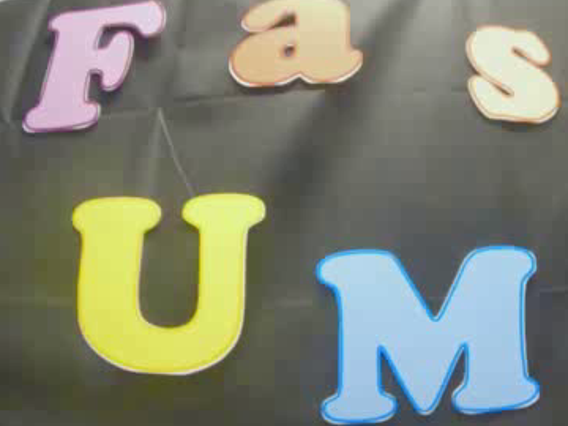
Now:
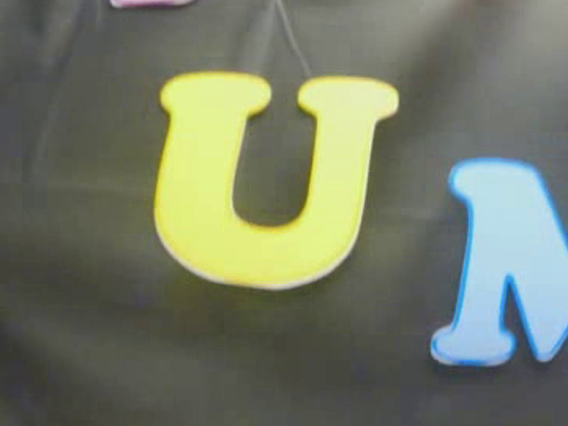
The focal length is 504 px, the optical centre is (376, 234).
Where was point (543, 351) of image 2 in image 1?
[424, 406]
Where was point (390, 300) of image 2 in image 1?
[282, 375]
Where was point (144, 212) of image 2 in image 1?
[70, 319]
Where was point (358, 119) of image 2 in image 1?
[233, 229]
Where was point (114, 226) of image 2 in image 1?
[47, 330]
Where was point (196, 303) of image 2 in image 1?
[122, 390]
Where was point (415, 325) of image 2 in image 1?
[306, 394]
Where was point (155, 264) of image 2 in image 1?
[84, 359]
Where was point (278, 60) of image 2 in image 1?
[165, 179]
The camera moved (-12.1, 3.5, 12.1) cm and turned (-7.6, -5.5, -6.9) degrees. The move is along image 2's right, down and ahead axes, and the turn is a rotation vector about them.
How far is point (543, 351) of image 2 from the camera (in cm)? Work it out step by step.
Match in image 1: (424, 406)
Lens distortion: too large to triangulate
Depth by eye ≈ 67.6 cm
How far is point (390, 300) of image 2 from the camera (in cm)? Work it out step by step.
Match in image 1: (282, 375)
Lens distortion: too large to triangulate
Depth by eye ≈ 68.2 cm
